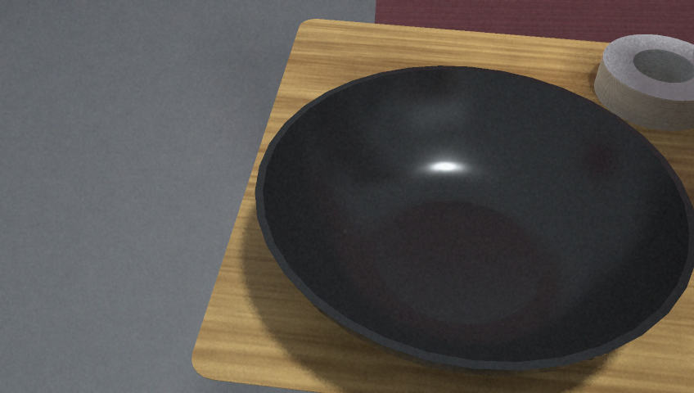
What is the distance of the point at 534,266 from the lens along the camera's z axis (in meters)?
0.307

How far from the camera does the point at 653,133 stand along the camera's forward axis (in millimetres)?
382

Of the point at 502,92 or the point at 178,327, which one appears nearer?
the point at 502,92

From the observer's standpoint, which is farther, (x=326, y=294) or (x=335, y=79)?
(x=335, y=79)

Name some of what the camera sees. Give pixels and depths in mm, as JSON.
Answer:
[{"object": "bowl", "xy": [475, 219], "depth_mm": 327}]

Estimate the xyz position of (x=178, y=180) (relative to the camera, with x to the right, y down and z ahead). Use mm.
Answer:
(-367, -35, 1613)

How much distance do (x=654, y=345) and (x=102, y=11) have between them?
210.5 cm

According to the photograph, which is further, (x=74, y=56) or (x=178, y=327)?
(x=74, y=56)

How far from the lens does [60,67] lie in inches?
75.58

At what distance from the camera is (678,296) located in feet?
0.803

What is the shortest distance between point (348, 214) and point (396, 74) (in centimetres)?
6.9

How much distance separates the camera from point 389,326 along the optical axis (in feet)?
0.912

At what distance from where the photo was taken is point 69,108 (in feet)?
5.883

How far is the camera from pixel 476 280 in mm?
301

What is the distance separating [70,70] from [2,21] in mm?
345

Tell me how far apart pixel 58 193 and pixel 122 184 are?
0.434ft

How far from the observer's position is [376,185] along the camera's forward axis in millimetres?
334

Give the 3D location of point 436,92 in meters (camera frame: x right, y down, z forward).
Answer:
(0.042, -0.048, 0.343)
